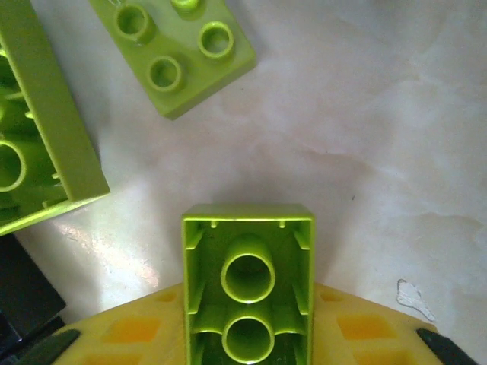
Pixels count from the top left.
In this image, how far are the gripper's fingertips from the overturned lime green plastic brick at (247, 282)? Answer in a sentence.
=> Right now, the overturned lime green plastic brick at (247, 282) is 0.7 inches from the gripper tips.
